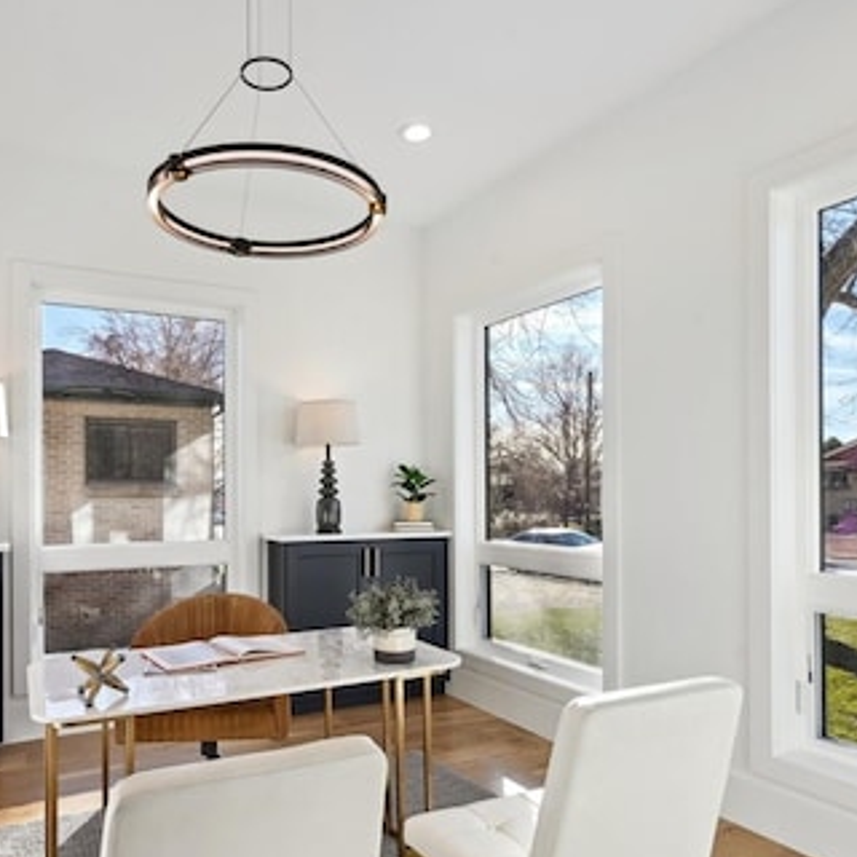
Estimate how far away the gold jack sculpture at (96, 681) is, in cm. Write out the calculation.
Edges: (82, 653), (92, 706)
Actual span ≈ 14.6 cm
Span in the image = sqrt((92 - 82)^2 + (706 - 653)^2) = 54 px
Focal length ≈ 730 px
Depth = focal length * actual span / span in the image = 730 * 14.6 / 54 = 197.4 cm
